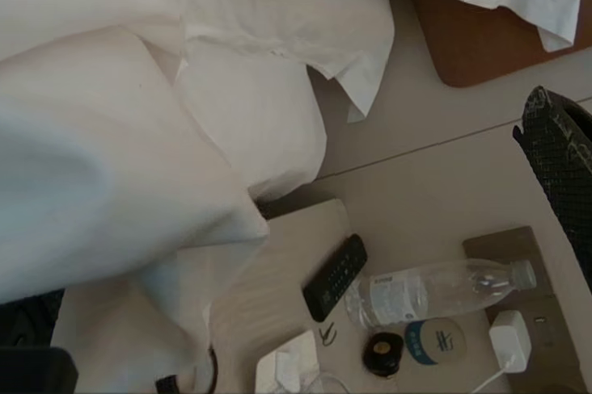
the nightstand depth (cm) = 60.9
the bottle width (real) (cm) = 6.5
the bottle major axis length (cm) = 24.6
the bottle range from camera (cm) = 65.0
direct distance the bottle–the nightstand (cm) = 20.3
